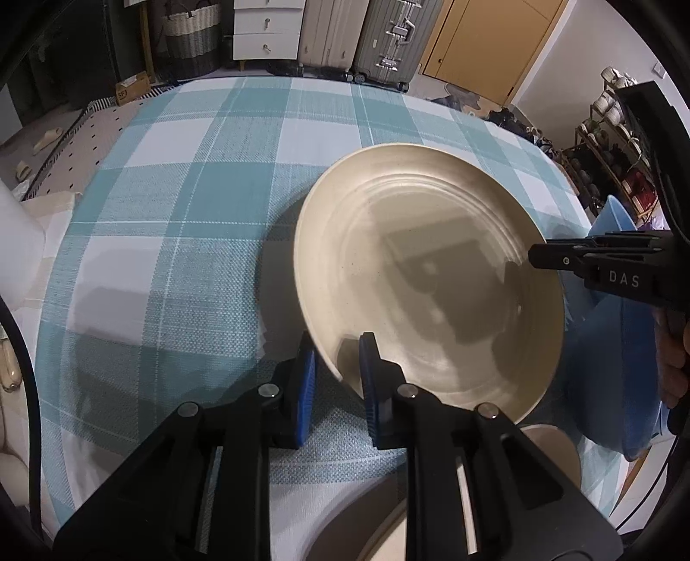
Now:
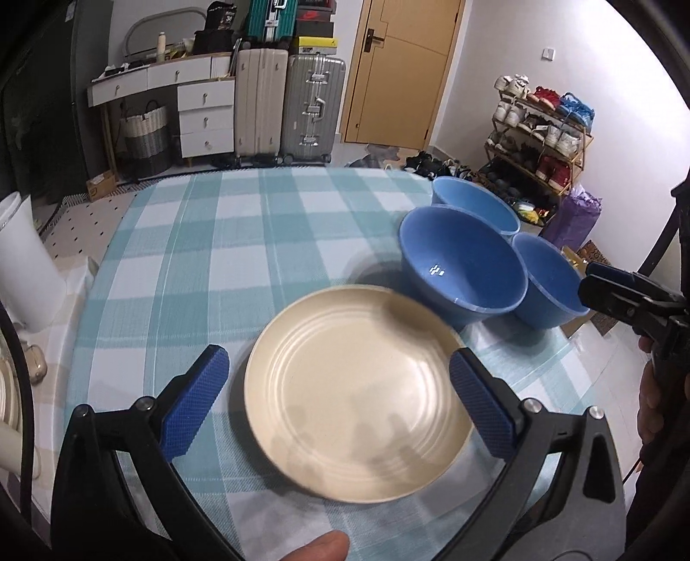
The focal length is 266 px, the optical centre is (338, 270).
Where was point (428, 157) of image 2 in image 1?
[511, 116]
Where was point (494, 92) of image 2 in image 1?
[599, 79]
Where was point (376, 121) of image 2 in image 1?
[461, 62]
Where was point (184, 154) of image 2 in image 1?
[236, 56]
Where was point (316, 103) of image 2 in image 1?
[404, 25]
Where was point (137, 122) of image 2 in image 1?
[182, 19]
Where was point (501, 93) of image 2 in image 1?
[606, 84]
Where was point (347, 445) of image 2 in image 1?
out of view
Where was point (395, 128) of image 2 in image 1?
[480, 75]
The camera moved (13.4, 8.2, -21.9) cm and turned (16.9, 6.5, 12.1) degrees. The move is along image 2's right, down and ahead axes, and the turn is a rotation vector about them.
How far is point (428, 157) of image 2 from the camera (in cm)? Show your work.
Match in image 1: (511, 116)
Lens distortion: too large to triangulate
Estimated depth ≈ 230.8 cm
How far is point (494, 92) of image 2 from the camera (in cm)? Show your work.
Match in image 1: (599, 79)
Lens distortion: too large to triangulate
Estimated depth ≈ 178.5 cm
